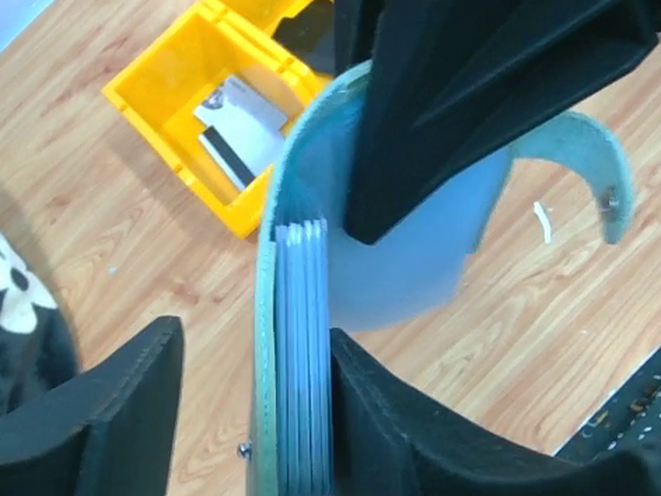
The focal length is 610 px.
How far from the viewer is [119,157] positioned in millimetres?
578

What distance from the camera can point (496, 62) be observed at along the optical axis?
131 millimetres

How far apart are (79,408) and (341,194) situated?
0.282 ft

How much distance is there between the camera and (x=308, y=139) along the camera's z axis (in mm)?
137

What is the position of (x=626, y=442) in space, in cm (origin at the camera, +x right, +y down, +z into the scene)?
(18.5, 12.3, 40.9)

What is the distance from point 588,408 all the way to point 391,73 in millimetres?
362

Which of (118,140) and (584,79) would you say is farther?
(118,140)

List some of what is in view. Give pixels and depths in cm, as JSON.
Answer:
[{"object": "card holder", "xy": [297, 338], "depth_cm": 11.8}]

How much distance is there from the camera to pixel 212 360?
482mm

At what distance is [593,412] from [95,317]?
1.296 feet

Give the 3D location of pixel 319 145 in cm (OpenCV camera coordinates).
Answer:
(-0.3, -2.4, 14.1)

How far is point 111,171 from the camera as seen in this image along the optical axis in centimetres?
57.5

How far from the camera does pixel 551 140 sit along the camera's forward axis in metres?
0.188

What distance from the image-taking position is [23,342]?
446 mm

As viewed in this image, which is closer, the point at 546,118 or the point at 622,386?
the point at 546,118

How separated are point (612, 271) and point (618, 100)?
138 millimetres

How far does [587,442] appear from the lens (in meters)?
0.413

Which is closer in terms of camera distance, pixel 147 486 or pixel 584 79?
pixel 147 486
